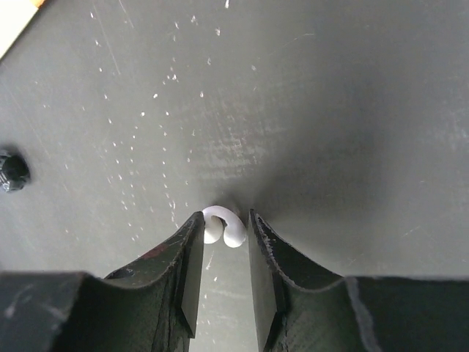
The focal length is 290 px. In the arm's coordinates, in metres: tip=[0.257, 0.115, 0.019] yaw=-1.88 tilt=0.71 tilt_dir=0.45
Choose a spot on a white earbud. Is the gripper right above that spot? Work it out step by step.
White earbud: pixel (235, 230)
Where the gripper would land: (231, 213)
Gap right in the picture: about 0.005 m
Gap up in the picture: about -0.008 m
Picture right, in the arm's axes = (cos(yaw), sin(yaw)) = (cos(-1.88), sin(-1.88)) = (-0.304, -0.953)
Picture up, in the arm's axes = (-sin(yaw), cos(yaw)) = (0.953, -0.304)
Move = gap right * picture right + gap up * picture up = 0.005 * (-0.304, -0.953) + (-0.008) * (0.953, -0.304) = (-0.009, -0.002) m
Target = tip + move = (0.257, 0.115) + (-0.009, -0.002) = (0.248, 0.113) m
Length of the move = sqrt((-0.009)^2 + (-0.002)^2) = 0.009 m
Lined up (within 0.02 m)? 0.009 < 0.02, so yes
